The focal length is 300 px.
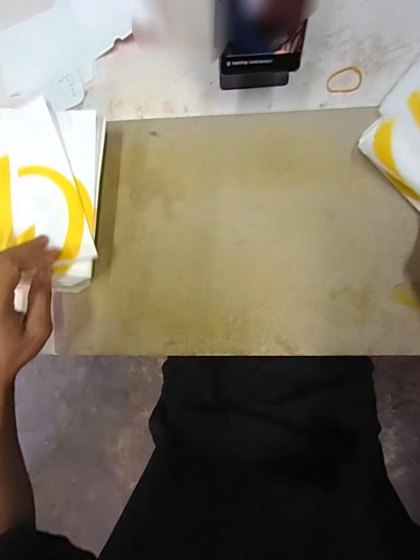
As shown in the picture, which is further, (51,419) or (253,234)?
(51,419)

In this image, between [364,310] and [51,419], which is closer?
[364,310]

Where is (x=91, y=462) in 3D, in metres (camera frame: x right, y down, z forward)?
(-0.470, 0.724, 1.193)

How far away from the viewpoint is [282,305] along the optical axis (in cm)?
35.5

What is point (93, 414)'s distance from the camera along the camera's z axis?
3.788 feet

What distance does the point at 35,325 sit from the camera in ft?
0.959

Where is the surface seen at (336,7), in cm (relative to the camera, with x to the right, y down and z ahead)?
(14.3, -30.9, 34.1)

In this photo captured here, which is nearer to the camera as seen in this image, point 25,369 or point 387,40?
point 387,40

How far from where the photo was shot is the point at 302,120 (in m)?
0.346

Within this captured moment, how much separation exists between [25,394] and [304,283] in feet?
3.911

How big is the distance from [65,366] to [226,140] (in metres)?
1.116

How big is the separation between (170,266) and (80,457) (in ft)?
3.927

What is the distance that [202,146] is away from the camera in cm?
34.8

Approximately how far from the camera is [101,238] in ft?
1.203

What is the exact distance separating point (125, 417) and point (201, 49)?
1.155 metres

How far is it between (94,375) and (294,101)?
1.111 meters

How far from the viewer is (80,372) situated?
1137mm

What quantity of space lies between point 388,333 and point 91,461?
126.8 centimetres

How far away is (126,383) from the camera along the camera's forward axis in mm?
1114

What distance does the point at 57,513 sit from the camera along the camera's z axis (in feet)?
3.923

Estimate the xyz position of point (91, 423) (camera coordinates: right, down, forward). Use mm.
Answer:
(-459, 555, 1164)
